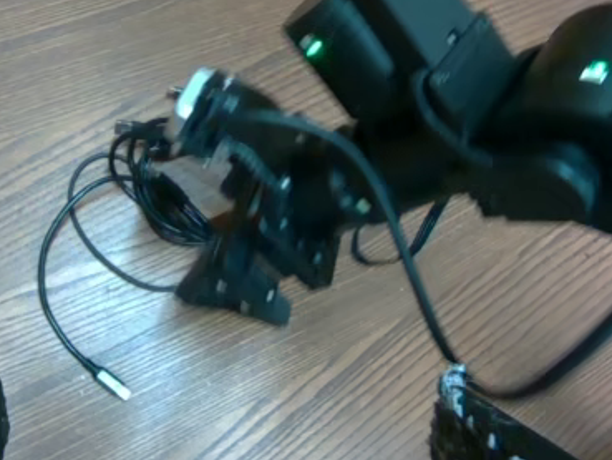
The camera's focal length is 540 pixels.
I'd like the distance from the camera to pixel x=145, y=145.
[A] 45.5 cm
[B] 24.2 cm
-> [A] 45.5 cm
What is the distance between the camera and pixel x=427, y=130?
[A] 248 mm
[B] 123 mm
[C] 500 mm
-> [A] 248 mm
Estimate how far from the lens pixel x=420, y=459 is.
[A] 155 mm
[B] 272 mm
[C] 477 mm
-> [C] 477 mm
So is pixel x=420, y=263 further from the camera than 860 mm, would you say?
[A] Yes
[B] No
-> [B] No
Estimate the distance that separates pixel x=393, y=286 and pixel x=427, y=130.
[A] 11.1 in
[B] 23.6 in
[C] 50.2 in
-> [A] 11.1 in
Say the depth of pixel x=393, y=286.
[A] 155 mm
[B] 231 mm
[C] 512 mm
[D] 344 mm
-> [C] 512 mm
